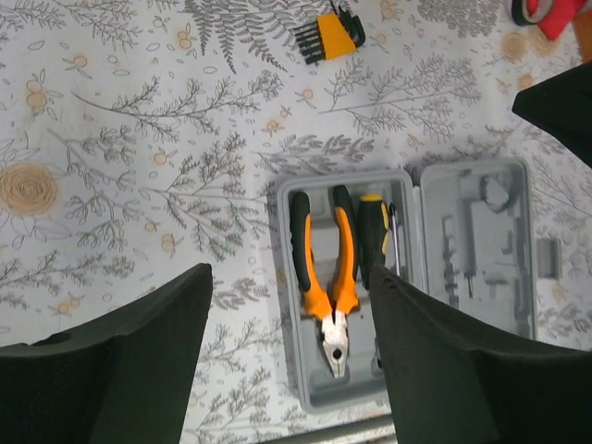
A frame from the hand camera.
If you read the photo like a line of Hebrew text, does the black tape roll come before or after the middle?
Before

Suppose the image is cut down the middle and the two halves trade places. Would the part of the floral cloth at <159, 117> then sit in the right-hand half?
Yes

